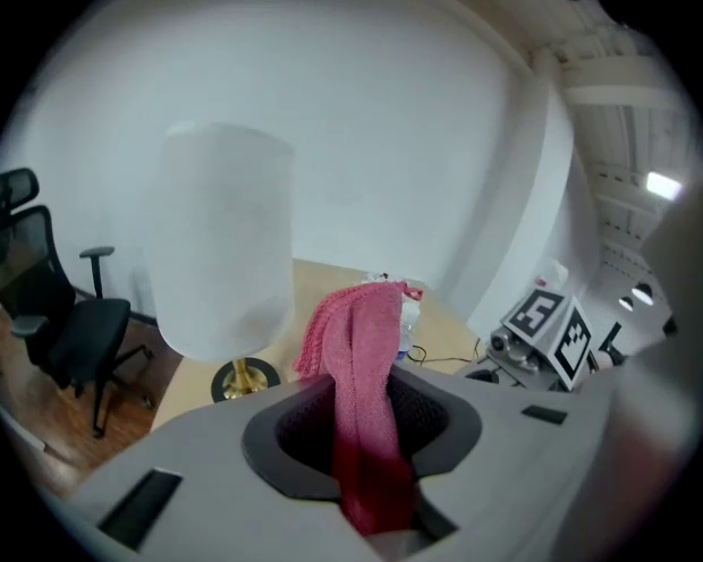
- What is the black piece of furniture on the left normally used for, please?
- Sitting on, usually at a desk.
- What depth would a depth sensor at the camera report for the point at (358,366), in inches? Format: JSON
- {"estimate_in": 3.6}
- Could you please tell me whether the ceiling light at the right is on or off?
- The ceiling light at the right is on.
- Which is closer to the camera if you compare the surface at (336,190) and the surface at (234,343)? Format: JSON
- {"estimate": "surface at (234,343)"}
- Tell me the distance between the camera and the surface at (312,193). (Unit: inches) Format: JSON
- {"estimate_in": 29.3}
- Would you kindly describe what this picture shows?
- A gripper holds a reddish-pink cloth above a light wooden table with a white-shaded, brass-coloured lamp, while a black office chair stands to the left in a white-walled room.
